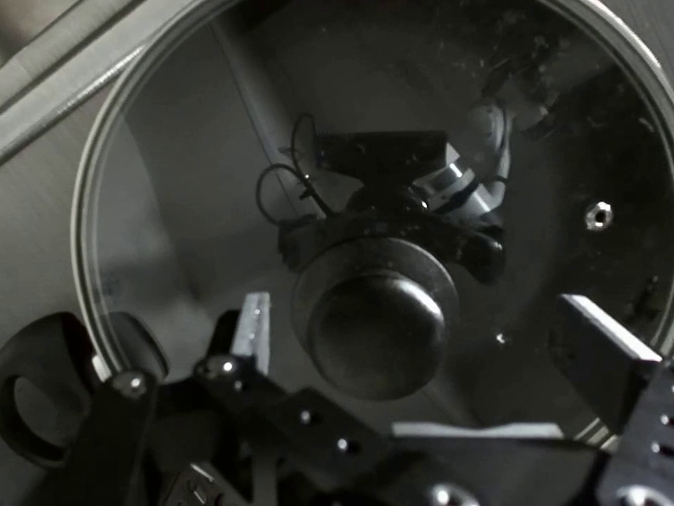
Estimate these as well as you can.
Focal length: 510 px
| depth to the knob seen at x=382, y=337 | 16.6 centimeters |
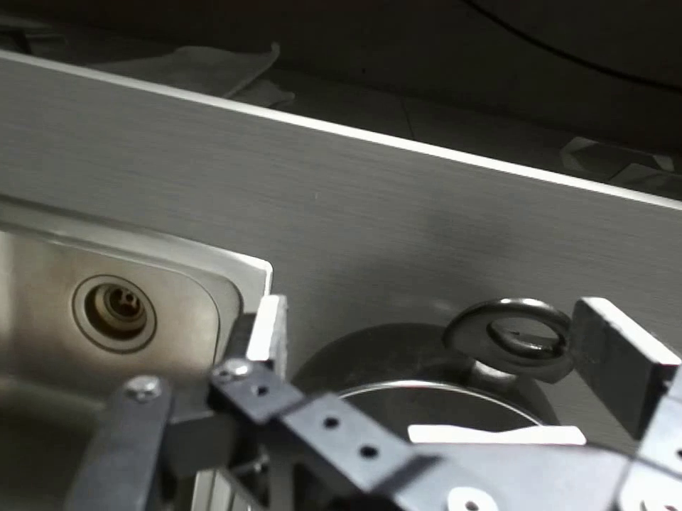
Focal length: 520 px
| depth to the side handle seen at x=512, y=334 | 33.5 centimeters |
